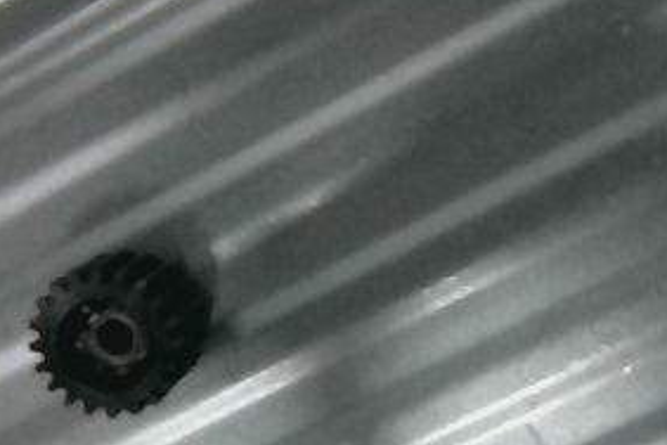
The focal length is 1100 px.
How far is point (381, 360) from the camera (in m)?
0.158
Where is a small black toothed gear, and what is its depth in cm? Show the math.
Pixel: (121, 325)
Opposite edges: (64, 388), (177, 264)
Size in the image = √((177 − 64)² + (388 − 264)²) = 168 px
True size ≈ 2.2 cm
Distance = focal length × true size / size in the image = 1100 × 2.2 / 168 = 14.4 cm
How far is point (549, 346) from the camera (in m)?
0.156
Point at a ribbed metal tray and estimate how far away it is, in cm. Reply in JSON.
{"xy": [663, 81], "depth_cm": 14.8}
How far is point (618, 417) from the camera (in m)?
0.157
